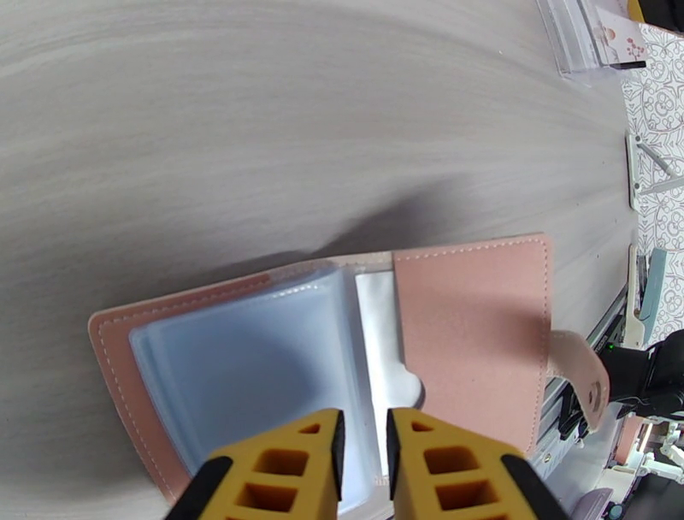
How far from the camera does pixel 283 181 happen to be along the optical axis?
0.363 feet

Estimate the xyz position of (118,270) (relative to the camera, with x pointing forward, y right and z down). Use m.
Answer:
(0.083, -0.065, 0.005)

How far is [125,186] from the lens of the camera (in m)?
0.083

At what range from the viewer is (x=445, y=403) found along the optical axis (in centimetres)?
12.6

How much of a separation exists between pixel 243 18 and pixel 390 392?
14.2cm

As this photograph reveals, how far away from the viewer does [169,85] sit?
0.284 ft

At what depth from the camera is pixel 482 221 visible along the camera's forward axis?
17.0 cm

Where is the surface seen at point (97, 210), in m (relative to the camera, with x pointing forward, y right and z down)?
(0.078, -0.070, -0.011)

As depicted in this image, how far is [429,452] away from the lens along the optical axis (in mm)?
66

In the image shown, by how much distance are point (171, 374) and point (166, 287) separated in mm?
25

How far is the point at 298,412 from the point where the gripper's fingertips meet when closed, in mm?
23

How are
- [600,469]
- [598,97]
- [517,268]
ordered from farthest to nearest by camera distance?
1. [600,469]
2. [598,97]
3. [517,268]

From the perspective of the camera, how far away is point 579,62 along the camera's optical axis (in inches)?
8.85

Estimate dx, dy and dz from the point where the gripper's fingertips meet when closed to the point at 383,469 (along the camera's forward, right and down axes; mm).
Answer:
(40, 10, 44)

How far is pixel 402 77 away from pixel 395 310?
0.309ft

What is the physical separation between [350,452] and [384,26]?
169 millimetres

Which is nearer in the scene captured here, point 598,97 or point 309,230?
point 309,230

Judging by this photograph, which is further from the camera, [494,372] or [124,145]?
[494,372]

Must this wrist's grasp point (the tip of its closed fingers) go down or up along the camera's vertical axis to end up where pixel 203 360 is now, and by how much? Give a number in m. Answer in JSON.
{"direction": "up", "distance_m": 0.019}

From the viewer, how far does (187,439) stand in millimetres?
84

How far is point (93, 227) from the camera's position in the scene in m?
0.078

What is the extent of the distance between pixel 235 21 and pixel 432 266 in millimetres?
106

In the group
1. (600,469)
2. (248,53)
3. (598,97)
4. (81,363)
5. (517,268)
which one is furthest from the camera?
(600,469)

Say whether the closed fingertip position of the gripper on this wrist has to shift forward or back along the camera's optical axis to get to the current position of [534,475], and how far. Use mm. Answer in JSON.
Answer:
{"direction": "back", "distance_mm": 39}

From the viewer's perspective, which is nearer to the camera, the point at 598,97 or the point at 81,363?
the point at 81,363

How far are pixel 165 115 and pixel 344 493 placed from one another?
0.143 m

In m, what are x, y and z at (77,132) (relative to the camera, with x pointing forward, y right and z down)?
(0.072, -0.078, -0.033)
